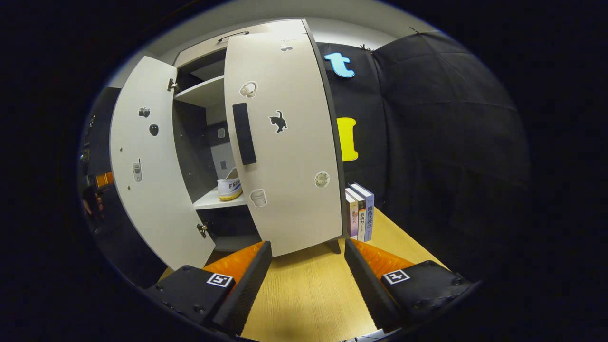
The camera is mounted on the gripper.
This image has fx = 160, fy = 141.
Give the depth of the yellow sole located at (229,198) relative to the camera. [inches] 15.7 in
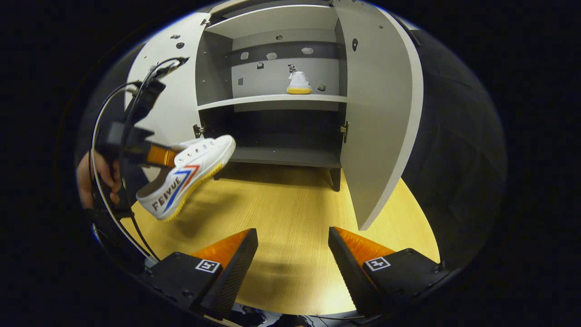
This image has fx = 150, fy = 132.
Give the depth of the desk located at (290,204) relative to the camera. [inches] 16.4 in
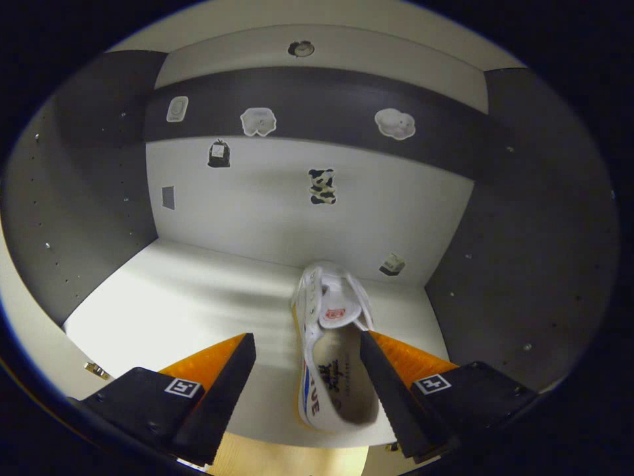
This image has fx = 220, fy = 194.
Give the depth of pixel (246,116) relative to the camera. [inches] 8.0 in
